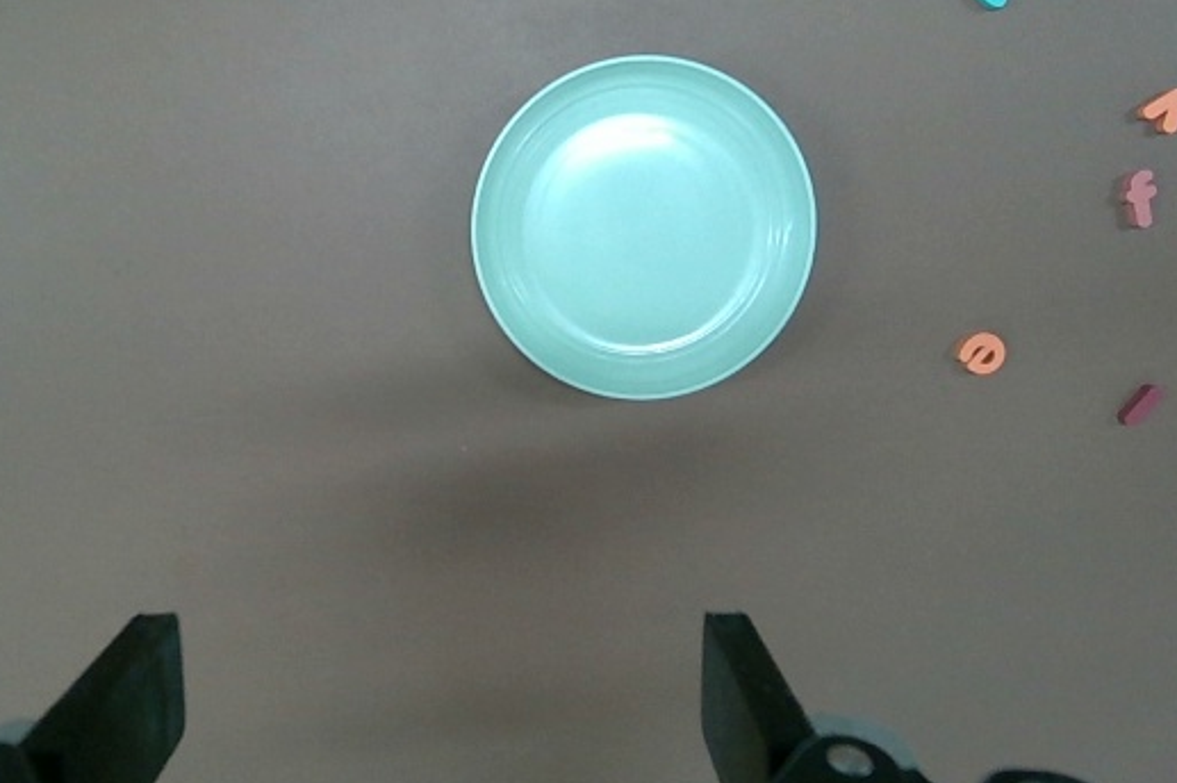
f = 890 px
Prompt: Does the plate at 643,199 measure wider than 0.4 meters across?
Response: no

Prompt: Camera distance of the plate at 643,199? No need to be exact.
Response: approx. 0.52 meters

